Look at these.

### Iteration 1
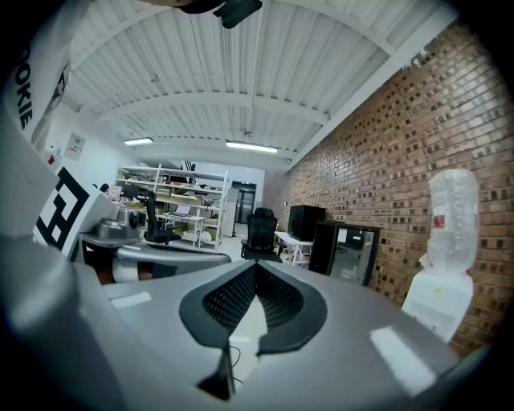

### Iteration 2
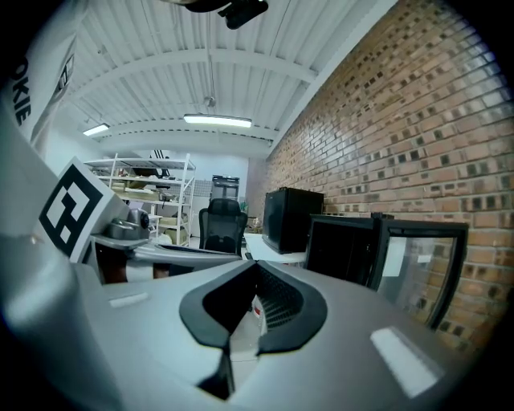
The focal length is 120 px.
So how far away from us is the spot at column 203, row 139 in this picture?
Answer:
approximately 2.63 m
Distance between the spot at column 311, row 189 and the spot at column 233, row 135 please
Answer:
approximately 2.52 m
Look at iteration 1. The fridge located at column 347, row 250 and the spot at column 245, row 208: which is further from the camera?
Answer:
the spot at column 245, row 208
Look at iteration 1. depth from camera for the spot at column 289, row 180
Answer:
approximately 3.31 m
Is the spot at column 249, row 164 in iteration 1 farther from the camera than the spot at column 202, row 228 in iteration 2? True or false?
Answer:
true
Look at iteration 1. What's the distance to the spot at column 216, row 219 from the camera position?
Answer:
approximately 2.75 m
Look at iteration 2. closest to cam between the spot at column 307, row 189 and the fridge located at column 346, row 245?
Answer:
the fridge located at column 346, row 245
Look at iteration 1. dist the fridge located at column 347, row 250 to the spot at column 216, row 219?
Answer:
approximately 2.59 m
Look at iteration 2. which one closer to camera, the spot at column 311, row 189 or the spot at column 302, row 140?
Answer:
the spot at column 311, row 189
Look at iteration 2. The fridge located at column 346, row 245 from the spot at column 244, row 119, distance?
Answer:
approximately 2.08 m
